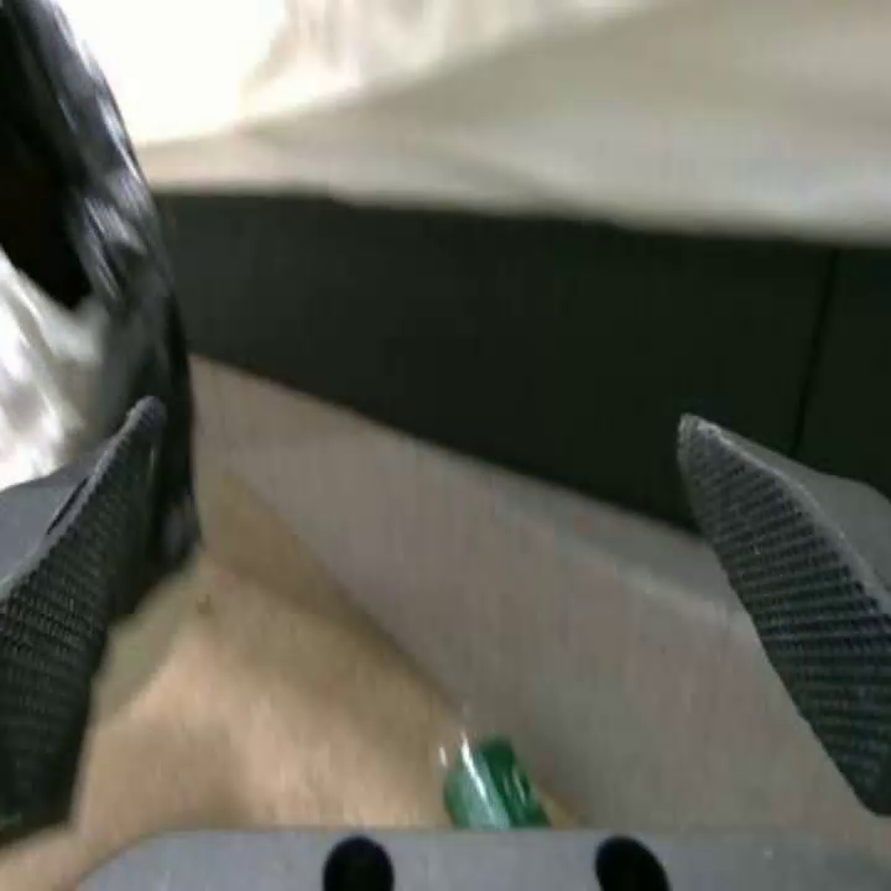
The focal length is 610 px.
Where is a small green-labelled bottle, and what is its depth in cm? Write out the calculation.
Location: (490, 783)
Endpoints: (443, 783), (530, 780)
Size in pixels = sqrt((530 - 443)^2 + (783 - 780)^2) = 87 px
Actual size: about 5.7 cm
Distance = focal length * actual size / size in pixels = 610 * 5.7 / 87 = 40.0 cm
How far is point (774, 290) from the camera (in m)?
0.249
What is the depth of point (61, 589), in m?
0.085
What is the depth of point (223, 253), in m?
0.459
